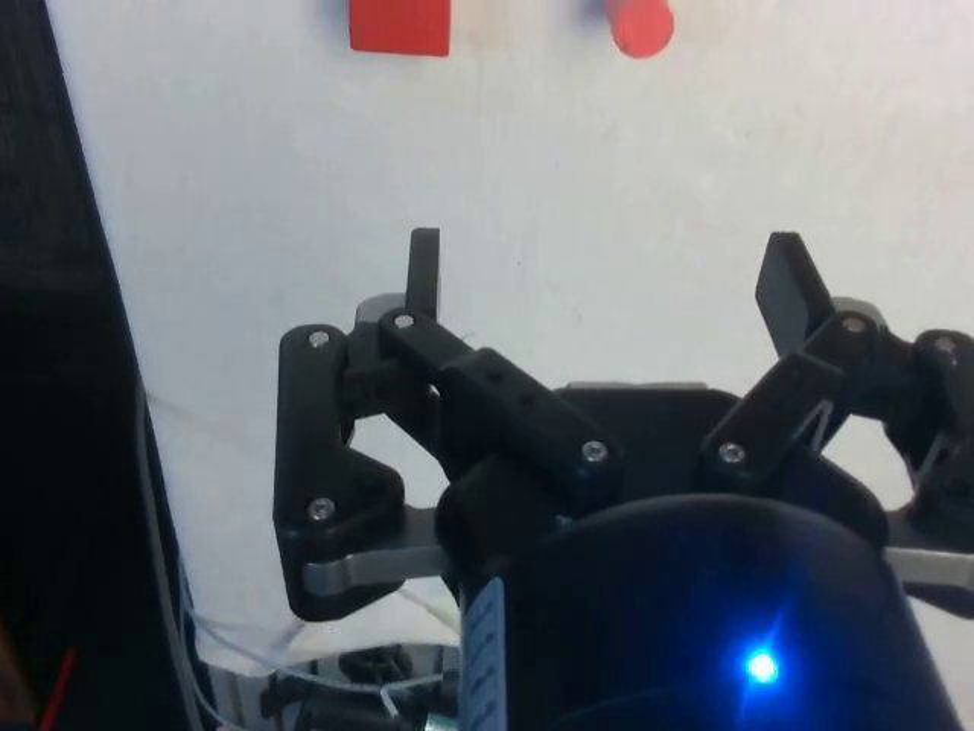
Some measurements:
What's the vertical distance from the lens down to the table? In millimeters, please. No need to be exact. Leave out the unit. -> 500
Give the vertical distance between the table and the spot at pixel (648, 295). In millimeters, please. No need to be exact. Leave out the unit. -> 0
